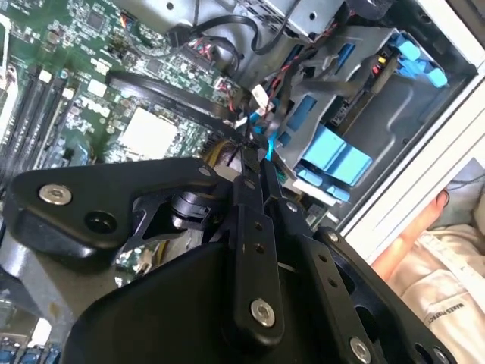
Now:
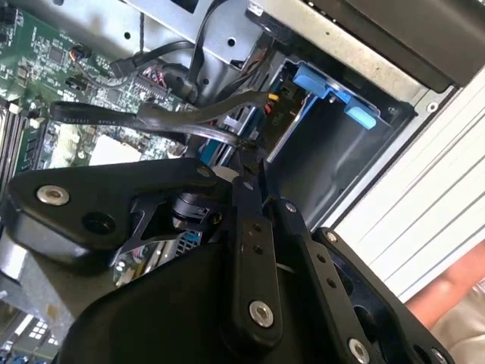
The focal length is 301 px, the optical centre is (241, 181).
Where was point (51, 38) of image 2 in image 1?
[92, 2]
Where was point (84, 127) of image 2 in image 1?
[116, 99]
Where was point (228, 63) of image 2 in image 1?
[306, 35]
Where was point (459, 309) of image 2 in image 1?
[407, 259]
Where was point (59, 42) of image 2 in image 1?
[100, 6]
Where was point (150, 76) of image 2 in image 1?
[196, 48]
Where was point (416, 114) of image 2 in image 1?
[477, 74]
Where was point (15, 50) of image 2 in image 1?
[47, 11]
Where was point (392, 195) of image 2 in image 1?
hidden
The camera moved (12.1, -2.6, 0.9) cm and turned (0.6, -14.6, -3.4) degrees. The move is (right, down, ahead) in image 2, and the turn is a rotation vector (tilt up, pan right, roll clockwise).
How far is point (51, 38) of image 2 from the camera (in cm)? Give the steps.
Match in image 1: (92, 2)
Lens distortion: small
With the camera's turn undone = (92, 2) rotated by (-0.6, 14.6, 3.4) degrees = (188, 15)
Disparity in x = 188 − 51 = 137 px
Pixels from centre = 188 − 241 = -53 px
Depth = (focal length × move right − pixels from centre × move ahead) ÷ disparity = (301 × 12.1 − (-53) × 0.9) ÷ 137 = (3642.1 − (-47.7)) ÷ 137 = 3689.8 ÷ 137 = 26.9 cm
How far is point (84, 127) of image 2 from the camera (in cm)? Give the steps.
Match in image 1: (116, 99)
Lens distortion: small
With the camera's turn undone = (116, 99) rotated by (-0.6, 14.6, 3.4) degrees = (204, 103)
Disparity in x = 204 − 84 = 120 px
Pixels from centre = 204 − 241 = -37 px
Depth = (focal length × move right − pixels from centre × move ahead) ÷ disparity = (301 × 12.1 − (-37) × 0.9) ÷ 120 = (3642.1 − (-33.3)) ÷ 120 = 3675.4 ÷ 120 = 30.6 cm
